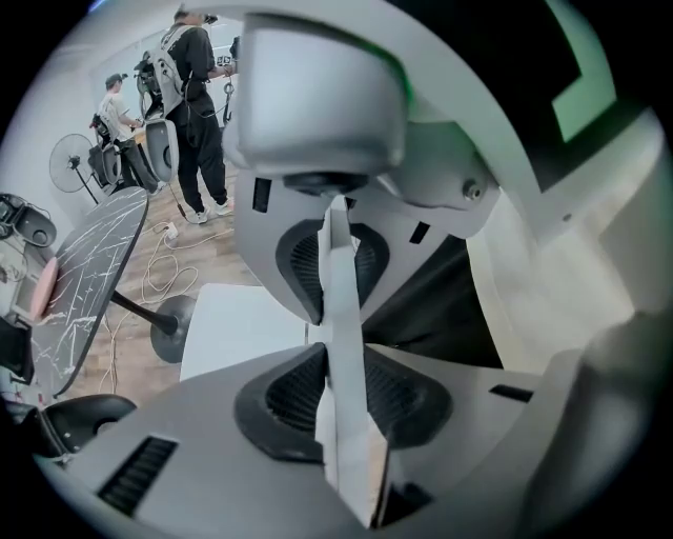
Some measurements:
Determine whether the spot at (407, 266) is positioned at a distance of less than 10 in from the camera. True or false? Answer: true
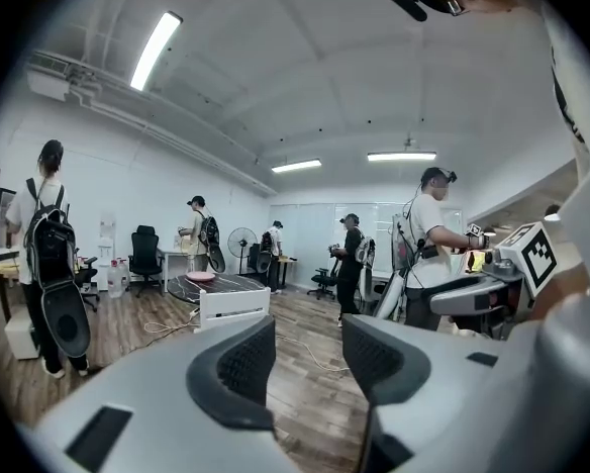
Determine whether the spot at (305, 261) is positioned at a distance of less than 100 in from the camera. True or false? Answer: false
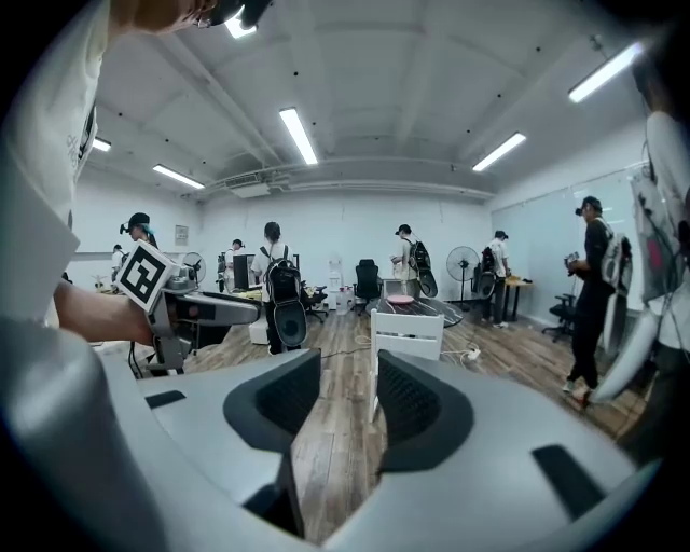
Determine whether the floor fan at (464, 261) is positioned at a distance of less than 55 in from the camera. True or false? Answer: false
